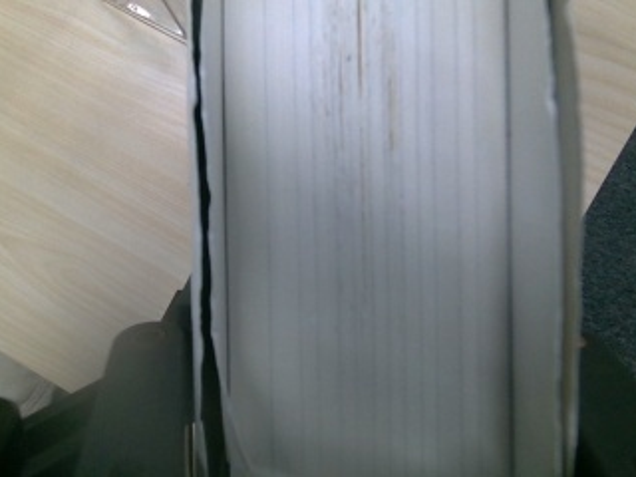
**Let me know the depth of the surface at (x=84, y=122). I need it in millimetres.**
Looks like 285 millimetres.

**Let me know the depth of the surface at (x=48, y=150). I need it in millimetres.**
Looks like 286 millimetres.

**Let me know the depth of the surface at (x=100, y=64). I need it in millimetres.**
Looks like 284 millimetres.

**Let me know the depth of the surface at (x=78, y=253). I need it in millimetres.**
Looks like 289 millimetres.

